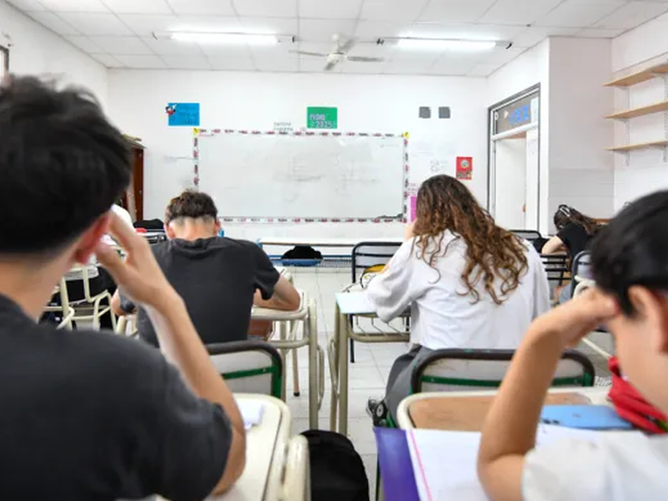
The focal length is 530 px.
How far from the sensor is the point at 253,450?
0.86 meters

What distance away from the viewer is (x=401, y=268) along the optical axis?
187 centimetres

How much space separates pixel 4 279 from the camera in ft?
1.66

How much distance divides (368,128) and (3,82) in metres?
7.00

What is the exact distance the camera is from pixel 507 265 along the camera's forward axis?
1.75m

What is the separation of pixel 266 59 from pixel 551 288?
14.3 feet

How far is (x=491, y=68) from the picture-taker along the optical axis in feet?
23.5

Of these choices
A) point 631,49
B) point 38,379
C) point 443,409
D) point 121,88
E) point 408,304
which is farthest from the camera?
point 121,88

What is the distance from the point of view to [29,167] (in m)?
0.48

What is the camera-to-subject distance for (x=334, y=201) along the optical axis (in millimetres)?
7314

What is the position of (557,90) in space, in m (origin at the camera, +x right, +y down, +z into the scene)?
(2.39, -1.72, 5.93)

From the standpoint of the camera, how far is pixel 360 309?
2.06 metres

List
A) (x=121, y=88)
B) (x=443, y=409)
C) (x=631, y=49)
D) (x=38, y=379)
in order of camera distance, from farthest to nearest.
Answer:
1. (x=121, y=88)
2. (x=631, y=49)
3. (x=443, y=409)
4. (x=38, y=379)

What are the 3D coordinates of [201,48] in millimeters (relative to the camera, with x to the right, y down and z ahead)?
(-1548, -2365, 6160)

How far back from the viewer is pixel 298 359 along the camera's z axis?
373cm

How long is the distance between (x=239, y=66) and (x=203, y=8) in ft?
6.49

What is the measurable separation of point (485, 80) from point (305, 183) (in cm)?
289

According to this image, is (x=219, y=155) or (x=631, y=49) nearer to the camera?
(x=631, y=49)

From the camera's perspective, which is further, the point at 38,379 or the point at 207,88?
the point at 207,88

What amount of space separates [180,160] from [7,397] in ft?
23.0

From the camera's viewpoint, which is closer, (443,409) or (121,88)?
(443,409)

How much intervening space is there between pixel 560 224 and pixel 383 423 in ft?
10.4

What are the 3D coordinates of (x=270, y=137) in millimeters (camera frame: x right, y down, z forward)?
(-863, -1528, 7156)
